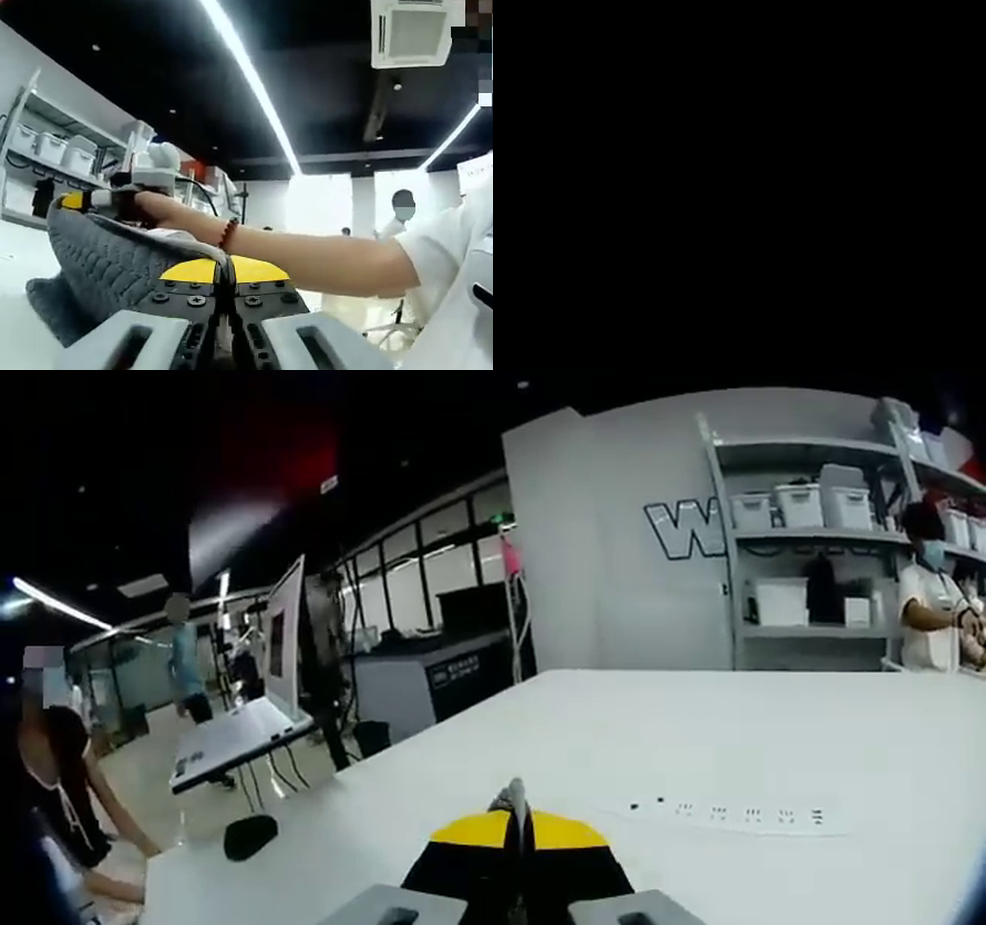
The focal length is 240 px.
**How far into the scene is the spot at pixel 127,136, counting from the camera?
a: 282 cm
b: 161 cm**
a

**I'm trying to figure out if the spot at pixel 365,118 or the spot at pixel 320,214 is closer to the camera. Which?
a: the spot at pixel 320,214
b: the spot at pixel 365,118**
b

**Could you estimate how far the spot at pixel 175,22 is from the camera?
a: 293 cm
b: 65 cm
c: 108 cm
d: 178 cm**
d

**Tell me whether the spot at pixel 140,165 is closer to the camera than the spot at pixel 50,71.
a: Yes
b: No**
a

**For this image, is the spot at pixel 250,269 less than 21 cm away from the camera?
a: No
b: Yes**
b

